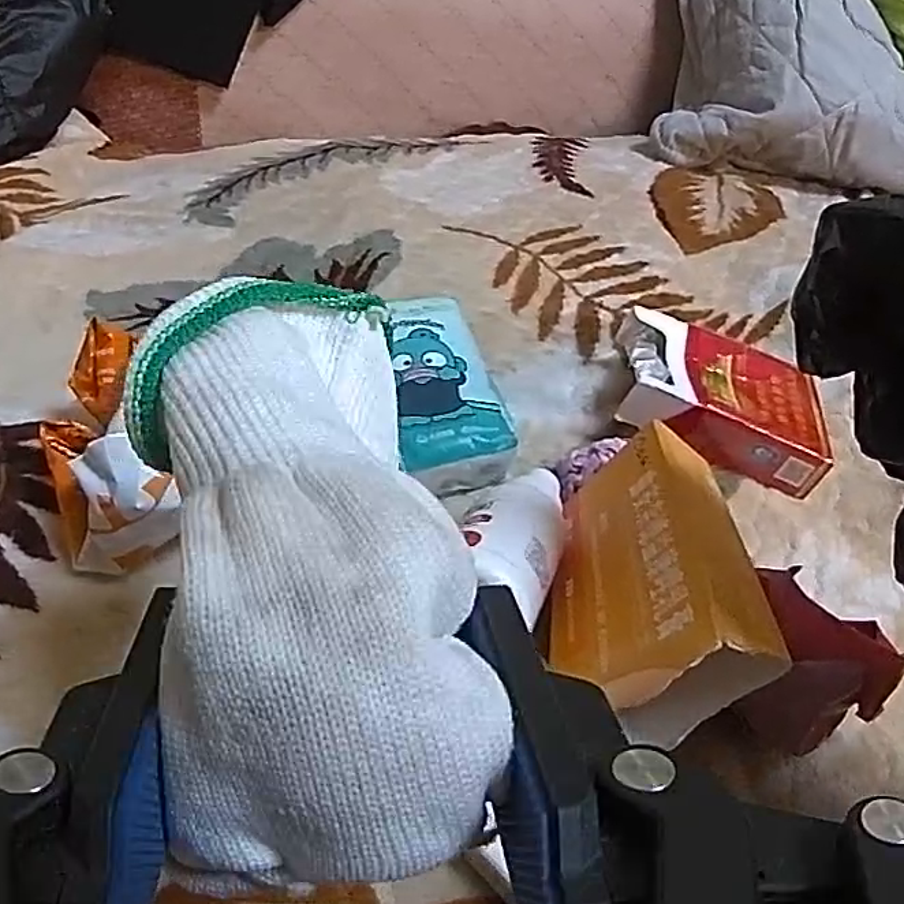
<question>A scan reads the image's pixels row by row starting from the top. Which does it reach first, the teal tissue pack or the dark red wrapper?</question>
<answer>the teal tissue pack</answer>
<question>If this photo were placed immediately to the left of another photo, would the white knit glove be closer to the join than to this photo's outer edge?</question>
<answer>no</answer>
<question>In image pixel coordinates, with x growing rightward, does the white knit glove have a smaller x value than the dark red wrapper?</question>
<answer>yes</answer>
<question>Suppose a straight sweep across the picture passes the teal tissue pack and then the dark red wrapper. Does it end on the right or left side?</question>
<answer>right</answer>
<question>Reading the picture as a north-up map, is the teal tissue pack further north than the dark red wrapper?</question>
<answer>yes</answer>
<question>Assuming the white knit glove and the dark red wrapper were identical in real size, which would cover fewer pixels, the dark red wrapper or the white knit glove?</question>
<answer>the dark red wrapper</answer>
